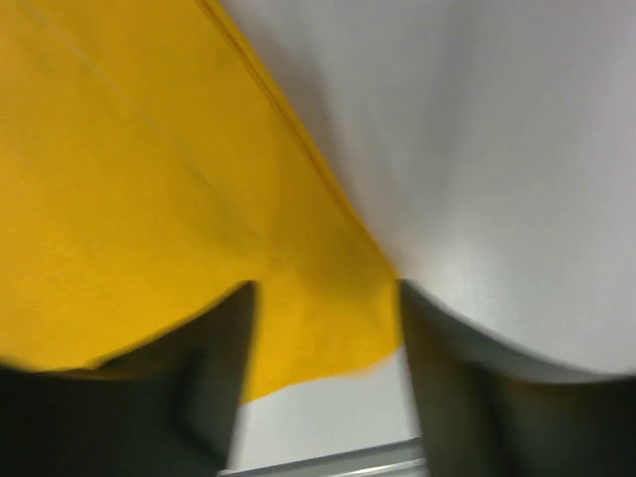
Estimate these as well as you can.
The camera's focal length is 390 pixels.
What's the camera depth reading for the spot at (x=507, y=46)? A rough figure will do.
13 cm.

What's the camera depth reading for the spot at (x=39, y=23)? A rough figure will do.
12 cm.

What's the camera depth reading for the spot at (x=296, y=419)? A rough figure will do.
25 cm.

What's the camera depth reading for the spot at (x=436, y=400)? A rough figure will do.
12 cm.

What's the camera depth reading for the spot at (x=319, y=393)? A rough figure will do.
24 cm.

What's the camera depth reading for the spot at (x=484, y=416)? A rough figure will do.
9 cm.

